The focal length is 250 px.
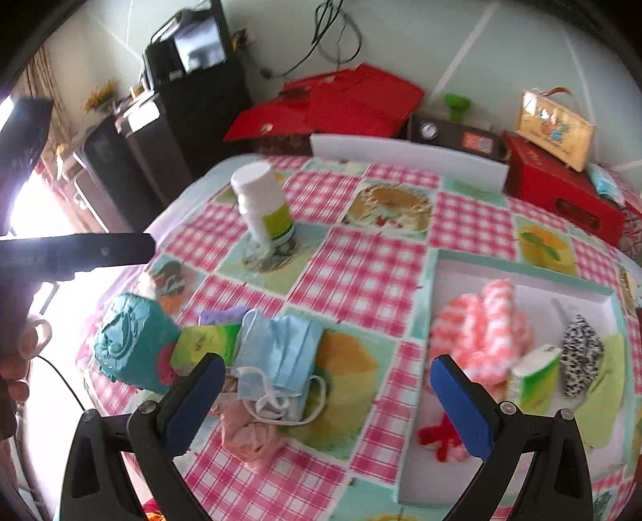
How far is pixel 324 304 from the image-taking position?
0.247 meters

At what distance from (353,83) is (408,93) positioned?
5.34 inches

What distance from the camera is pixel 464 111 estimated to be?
479 mm

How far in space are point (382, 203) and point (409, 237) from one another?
0.076 m

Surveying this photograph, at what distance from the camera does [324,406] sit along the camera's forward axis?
18.8 cm

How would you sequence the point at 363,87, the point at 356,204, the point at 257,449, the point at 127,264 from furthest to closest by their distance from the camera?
the point at 363,87, the point at 356,204, the point at 257,449, the point at 127,264

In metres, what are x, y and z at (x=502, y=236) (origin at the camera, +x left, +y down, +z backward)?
(-0.238, -0.063, -0.266)

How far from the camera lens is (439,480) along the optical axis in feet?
0.424

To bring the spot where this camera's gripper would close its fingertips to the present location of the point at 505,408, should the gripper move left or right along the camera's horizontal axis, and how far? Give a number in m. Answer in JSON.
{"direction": "right", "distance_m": 0.061}

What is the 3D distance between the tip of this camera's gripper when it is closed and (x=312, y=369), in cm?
6.7

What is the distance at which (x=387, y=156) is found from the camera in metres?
0.420

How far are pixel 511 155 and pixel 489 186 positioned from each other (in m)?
0.168

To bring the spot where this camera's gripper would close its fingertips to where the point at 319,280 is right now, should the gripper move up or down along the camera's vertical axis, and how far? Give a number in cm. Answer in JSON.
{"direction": "up", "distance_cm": 3.9}

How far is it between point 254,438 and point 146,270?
0.315m

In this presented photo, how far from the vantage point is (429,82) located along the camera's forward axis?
46.4 centimetres

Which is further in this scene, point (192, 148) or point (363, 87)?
point (192, 148)

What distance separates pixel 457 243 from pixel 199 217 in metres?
0.403

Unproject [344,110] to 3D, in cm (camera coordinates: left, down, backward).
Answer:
(-3.7, -33.9, -39.8)

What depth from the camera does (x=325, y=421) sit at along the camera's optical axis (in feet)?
0.589

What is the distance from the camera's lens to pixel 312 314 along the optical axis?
0.243 m

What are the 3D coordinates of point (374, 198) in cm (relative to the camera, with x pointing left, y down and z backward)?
(-7.2, -12.4, -34.1)

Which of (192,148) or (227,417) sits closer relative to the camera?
(227,417)

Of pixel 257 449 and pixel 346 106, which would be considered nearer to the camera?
pixel 257 449

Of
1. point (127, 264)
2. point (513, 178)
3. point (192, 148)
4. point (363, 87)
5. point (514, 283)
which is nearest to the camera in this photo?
point (127, 264)

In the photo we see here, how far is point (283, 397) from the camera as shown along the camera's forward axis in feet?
0.552

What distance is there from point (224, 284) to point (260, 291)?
53 millimetres

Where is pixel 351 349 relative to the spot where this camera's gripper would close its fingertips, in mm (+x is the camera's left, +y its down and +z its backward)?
(-22, 23, -85)
